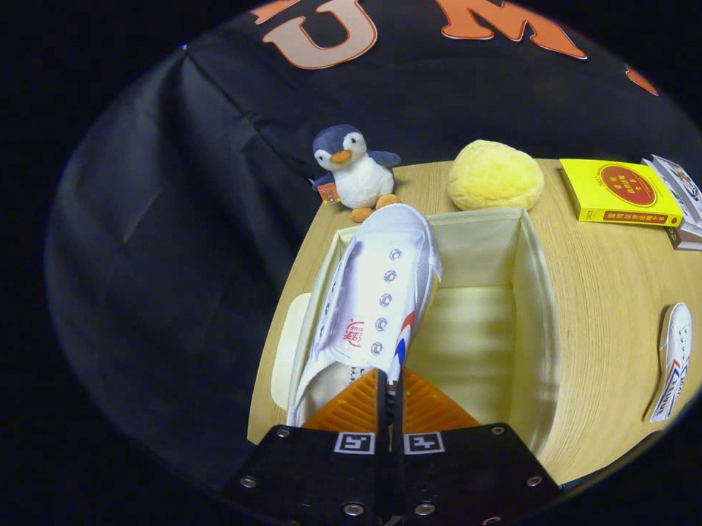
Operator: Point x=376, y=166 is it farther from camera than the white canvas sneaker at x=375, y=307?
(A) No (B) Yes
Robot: B
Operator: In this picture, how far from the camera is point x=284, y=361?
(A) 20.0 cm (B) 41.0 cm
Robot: B
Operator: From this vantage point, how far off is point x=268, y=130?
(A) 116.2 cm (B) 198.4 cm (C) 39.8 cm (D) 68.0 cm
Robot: D
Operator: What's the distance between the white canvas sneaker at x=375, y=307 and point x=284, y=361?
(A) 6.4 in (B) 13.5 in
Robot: B
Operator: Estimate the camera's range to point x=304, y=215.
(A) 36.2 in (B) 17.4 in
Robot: A
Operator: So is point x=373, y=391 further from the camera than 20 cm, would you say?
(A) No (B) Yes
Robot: A
